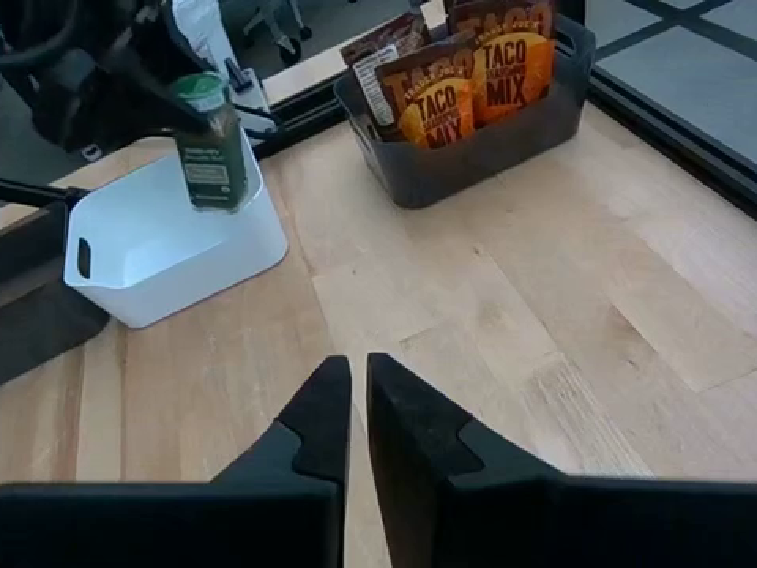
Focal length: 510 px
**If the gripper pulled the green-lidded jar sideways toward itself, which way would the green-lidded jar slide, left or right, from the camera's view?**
right

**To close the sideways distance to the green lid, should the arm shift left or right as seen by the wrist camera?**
left

